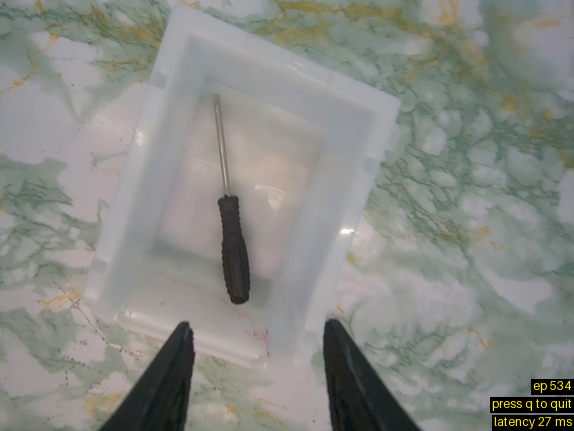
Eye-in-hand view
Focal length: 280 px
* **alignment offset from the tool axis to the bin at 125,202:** left 57 millimetres; up 19 millimetres
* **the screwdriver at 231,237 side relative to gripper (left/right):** left
